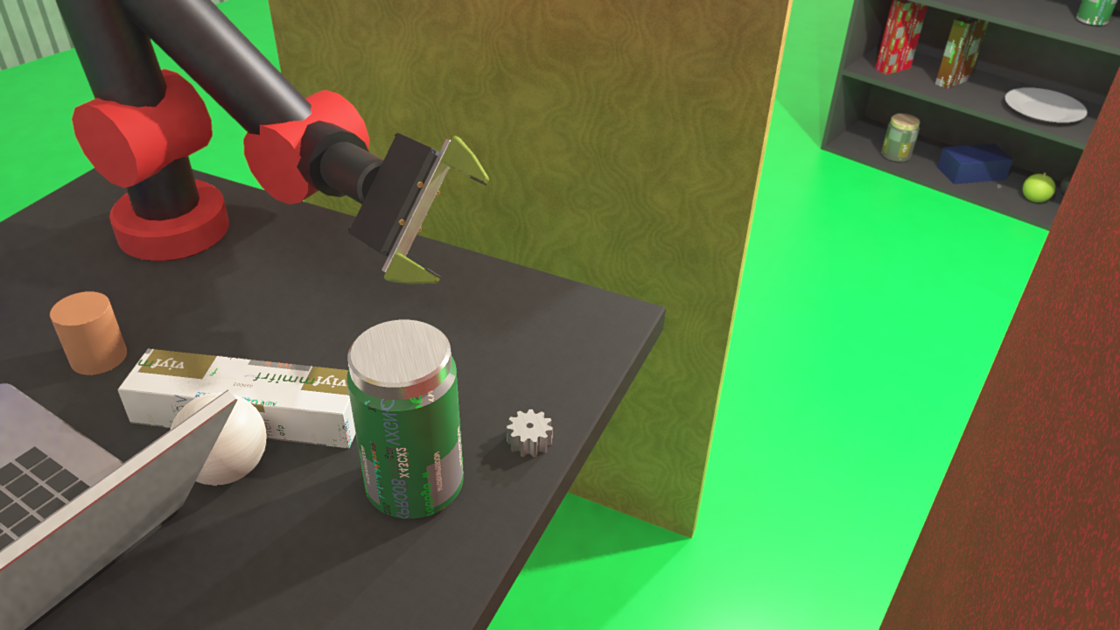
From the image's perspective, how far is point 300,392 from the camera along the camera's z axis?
0.701 m

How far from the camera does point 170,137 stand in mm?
836

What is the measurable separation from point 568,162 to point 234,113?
0.448 m

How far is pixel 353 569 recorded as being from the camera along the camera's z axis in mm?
623

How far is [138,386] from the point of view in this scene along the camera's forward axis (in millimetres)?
702

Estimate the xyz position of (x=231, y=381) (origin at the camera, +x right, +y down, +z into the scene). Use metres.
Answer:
(-0.254, 0.051, 0.709)

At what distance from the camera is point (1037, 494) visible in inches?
18.04

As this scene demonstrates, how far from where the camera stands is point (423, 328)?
61.5 cm

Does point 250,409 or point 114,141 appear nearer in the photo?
point 250,409

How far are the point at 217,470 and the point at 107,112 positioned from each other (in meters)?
0.361

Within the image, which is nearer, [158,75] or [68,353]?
[68,353]

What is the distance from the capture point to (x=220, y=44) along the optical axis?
0.805m

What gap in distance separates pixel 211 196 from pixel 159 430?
29.4cm

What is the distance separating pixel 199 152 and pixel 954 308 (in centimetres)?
191.0

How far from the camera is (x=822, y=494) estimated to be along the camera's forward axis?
1.565 metres

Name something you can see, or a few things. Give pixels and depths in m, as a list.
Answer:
- jar (406, 417): 0.587 m
- cylinder (88, 332): 0.741 m

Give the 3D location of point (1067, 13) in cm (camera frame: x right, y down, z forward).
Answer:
(116.1, -69.0, 209.6)
